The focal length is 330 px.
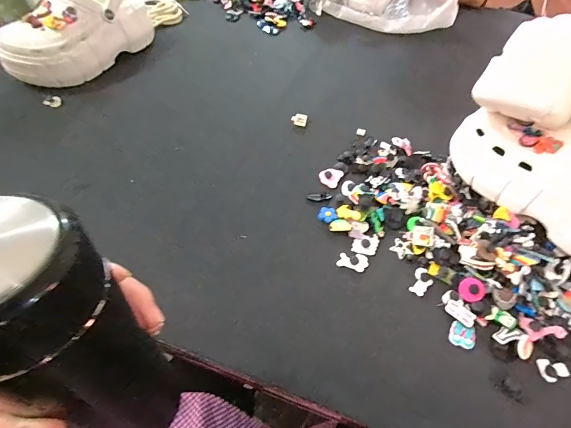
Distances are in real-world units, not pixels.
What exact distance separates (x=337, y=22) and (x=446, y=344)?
2.351 feet

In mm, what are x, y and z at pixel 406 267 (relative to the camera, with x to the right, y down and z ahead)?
(145, 64, 383)

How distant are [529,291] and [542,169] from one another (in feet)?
0.47

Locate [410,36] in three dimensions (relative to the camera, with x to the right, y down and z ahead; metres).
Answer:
(0.287, -0.403, 0.730)

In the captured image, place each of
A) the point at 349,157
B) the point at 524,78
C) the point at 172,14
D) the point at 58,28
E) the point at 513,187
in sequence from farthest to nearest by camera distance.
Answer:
the point at 172,14 → the point at 58,28 → the point at 349,157 → the point at 513,187 → the point at 524,78

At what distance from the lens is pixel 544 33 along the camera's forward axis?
0.33 metres

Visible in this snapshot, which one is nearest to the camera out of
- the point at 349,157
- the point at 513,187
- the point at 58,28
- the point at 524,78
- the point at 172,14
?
the point at 524,78

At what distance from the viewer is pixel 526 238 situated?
38.1 cm

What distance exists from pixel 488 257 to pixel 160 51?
66.6 cm

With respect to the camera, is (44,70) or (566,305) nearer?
(566,305)

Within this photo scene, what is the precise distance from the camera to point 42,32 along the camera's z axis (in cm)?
55.7

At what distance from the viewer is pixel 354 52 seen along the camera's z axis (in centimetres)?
71.2

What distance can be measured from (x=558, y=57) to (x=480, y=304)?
0.27 meters

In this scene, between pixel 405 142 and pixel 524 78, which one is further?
pixel 405 142

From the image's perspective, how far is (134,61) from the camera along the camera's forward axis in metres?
0.65

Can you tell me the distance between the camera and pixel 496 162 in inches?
15.48

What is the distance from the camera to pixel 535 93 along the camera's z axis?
329 millimetres

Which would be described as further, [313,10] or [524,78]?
[313,10]

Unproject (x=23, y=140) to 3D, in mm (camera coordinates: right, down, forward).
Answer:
(-416, -118, 579)

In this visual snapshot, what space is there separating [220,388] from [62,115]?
53.1 cm

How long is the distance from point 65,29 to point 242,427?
2.257 feet

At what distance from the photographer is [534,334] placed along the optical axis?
0.32m

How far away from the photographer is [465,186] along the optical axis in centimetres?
43.7
